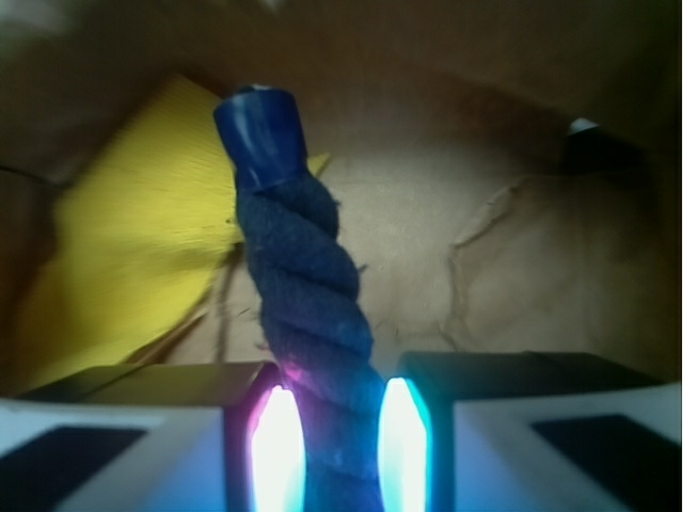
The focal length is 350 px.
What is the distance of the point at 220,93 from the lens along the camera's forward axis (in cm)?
12.7

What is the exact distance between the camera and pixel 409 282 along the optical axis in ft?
0.435

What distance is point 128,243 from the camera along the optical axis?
0.447 feet

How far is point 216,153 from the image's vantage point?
128 mm

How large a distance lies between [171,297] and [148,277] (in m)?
0.012

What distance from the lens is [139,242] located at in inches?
5.35

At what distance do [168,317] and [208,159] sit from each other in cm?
6.5

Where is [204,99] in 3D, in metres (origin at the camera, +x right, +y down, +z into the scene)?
(-0.044, -0.059, 0.125)

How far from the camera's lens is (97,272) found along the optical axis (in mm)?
140

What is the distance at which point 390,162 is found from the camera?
138 mm

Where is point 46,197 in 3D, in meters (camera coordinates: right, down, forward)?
(-0.129, -0.029, 0.154)

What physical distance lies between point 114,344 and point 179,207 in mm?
65

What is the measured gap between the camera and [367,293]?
13.5 cm

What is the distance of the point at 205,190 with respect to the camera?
130mm

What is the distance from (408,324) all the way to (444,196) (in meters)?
0.050

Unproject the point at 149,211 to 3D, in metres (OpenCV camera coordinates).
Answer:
(-0.067, -0.019, 0.132)

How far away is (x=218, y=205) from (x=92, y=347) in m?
0.083
